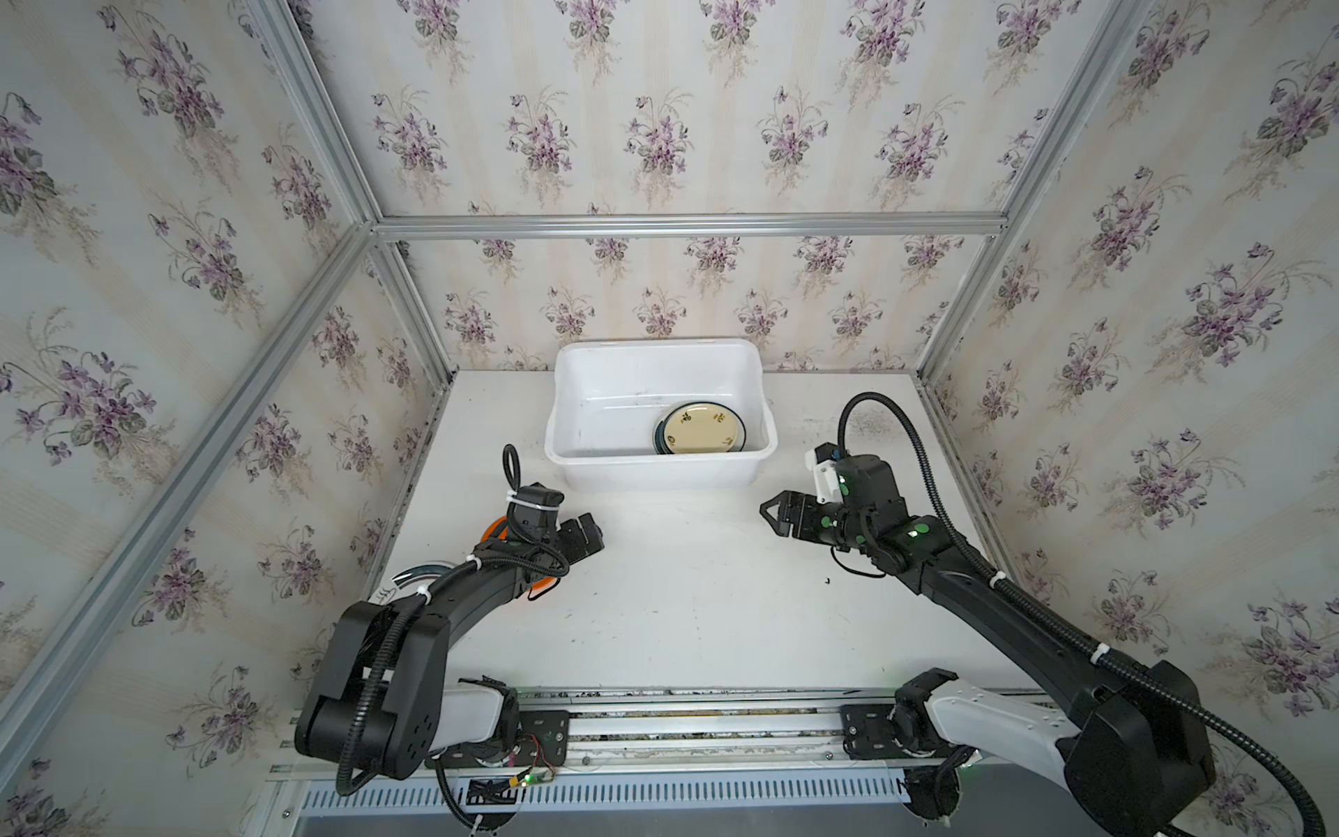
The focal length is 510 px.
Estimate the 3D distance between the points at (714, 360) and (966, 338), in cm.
58.9
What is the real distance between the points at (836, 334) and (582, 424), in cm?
64.3
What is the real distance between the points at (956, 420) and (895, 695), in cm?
73.2
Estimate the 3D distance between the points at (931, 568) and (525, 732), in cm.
60.3
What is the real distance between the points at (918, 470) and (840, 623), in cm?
40.1
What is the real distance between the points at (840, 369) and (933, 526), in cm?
75.1
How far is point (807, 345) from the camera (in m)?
1.25
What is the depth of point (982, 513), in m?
1.05
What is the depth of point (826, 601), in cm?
90.1
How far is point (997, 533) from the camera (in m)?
1.03
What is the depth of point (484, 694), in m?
0.61
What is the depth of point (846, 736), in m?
0.74
